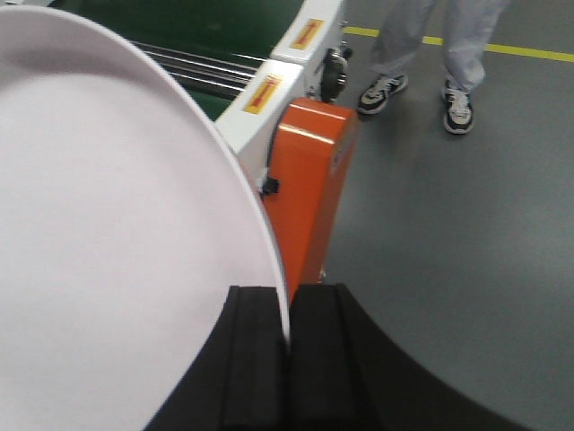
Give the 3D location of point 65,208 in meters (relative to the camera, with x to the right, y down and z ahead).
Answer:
(-0.075, 0.003, 0.151)

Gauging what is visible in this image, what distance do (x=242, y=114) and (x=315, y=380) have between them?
1.701 feet

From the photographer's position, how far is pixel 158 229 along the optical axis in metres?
0.145

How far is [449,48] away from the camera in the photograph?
1493 millimetres

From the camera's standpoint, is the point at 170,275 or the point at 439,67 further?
the point at 439,67

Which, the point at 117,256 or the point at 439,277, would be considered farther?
the point at 439,277

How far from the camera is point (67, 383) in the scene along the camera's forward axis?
15.2 cm

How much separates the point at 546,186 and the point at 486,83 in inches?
21.36

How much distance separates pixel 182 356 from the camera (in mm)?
145

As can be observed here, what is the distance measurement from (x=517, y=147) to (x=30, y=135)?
1.708 m

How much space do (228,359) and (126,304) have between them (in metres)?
0.076

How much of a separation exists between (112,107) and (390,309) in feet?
3.988

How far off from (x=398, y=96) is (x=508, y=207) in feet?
2.068

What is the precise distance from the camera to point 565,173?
1.492m

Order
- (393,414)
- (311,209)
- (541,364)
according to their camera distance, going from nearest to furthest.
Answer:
1. (393,414)
2. (311,209)
3. (541,364)

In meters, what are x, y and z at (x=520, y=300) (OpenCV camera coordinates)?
(0.658, 0.281, 1.249)

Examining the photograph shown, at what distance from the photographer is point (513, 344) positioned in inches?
46.48

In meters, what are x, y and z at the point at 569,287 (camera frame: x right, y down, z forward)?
(0.800, 0.247, 1.255)

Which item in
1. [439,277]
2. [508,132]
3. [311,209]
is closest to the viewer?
[311,209]

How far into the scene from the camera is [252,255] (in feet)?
0.436

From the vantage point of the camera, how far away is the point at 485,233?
138.6cm

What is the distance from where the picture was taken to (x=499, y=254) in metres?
1.338
